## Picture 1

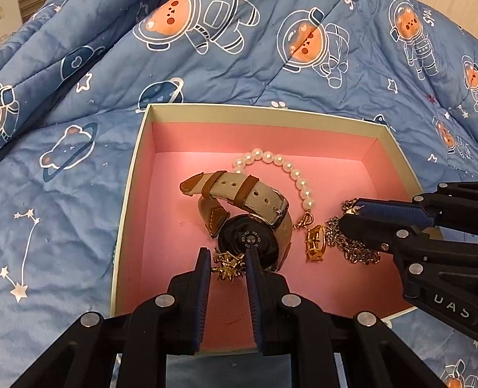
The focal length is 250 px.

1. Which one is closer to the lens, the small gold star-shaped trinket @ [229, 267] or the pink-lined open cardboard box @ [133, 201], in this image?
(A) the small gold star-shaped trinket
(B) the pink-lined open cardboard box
B
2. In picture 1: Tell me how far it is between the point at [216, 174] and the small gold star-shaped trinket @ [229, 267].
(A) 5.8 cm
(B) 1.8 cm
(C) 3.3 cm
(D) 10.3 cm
A
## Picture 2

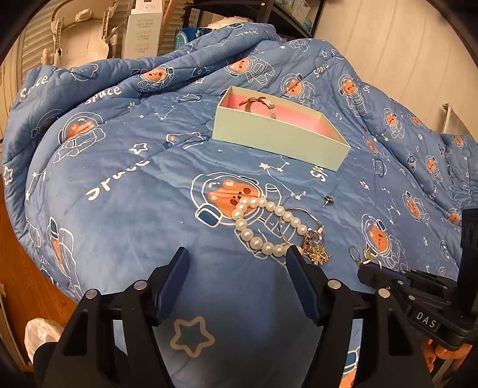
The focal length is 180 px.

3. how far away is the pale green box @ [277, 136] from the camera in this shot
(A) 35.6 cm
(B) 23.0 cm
B
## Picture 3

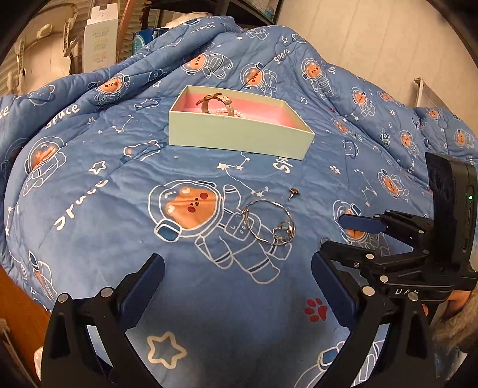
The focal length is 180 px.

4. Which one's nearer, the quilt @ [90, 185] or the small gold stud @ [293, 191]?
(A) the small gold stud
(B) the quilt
B
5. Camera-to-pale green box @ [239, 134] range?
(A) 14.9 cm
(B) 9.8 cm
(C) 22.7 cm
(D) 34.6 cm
C
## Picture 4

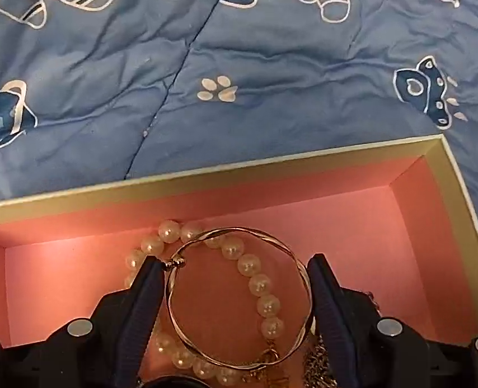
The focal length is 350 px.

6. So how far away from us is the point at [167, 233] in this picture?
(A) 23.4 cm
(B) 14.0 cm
B
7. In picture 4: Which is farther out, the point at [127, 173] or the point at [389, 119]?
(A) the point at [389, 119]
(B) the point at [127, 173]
A
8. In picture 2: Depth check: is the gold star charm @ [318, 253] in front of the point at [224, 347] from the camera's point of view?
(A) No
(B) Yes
A
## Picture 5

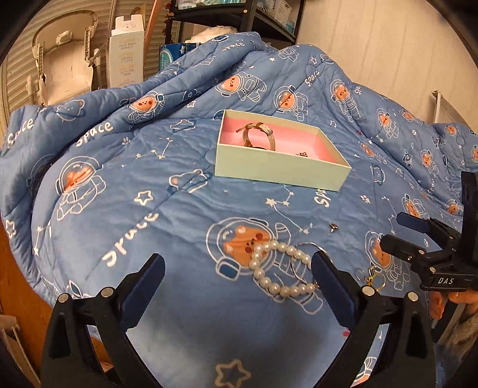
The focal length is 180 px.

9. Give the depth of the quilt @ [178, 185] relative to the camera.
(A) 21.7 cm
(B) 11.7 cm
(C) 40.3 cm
A
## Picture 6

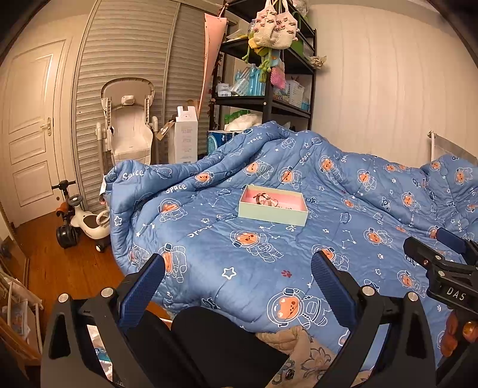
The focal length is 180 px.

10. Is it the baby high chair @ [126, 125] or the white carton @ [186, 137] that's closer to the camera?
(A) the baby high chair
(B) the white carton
B
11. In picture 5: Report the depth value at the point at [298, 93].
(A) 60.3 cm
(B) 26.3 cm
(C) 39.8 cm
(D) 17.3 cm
C
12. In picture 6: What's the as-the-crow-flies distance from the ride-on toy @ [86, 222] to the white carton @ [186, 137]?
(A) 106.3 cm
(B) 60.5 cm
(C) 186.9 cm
A
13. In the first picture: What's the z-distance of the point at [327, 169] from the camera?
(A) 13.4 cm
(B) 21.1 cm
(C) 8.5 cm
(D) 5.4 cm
B
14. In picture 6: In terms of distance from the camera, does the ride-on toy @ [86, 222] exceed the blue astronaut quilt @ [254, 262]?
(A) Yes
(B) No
A
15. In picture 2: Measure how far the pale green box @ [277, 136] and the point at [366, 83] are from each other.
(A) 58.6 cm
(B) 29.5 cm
A
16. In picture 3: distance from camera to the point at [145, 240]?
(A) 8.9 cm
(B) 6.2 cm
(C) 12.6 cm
C
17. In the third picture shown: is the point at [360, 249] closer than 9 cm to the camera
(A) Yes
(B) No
B
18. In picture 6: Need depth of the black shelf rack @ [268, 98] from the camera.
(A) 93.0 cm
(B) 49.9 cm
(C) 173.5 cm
A
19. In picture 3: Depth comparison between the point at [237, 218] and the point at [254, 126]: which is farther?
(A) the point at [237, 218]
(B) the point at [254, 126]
B
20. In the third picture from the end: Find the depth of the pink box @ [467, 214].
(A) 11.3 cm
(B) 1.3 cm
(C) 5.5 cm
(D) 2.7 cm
A
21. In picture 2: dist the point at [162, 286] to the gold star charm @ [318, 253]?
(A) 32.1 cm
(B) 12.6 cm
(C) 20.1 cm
B
